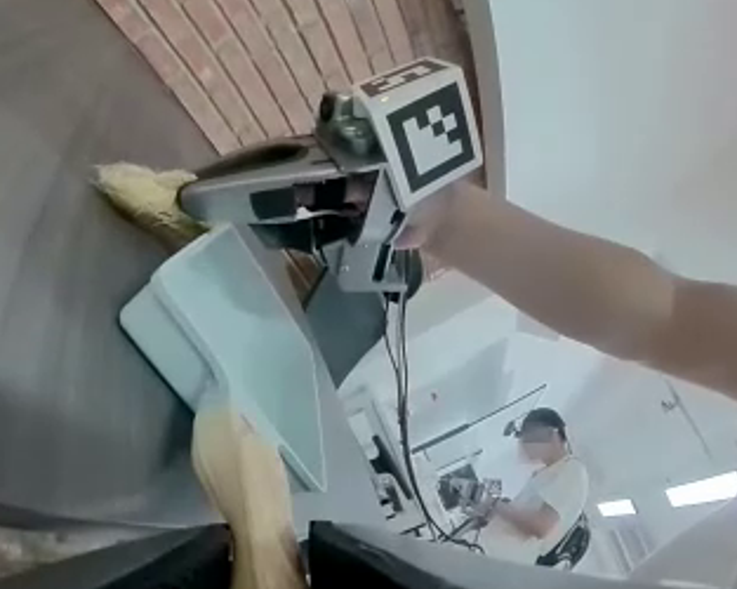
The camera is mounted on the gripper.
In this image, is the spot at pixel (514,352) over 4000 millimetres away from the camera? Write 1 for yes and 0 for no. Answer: 0
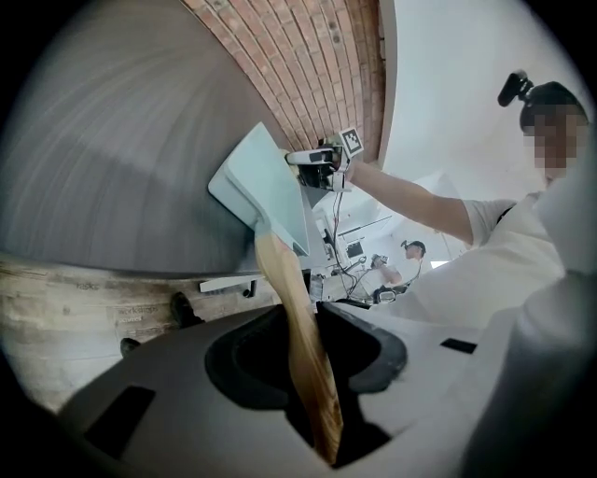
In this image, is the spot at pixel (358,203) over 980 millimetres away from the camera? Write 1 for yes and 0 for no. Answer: 1
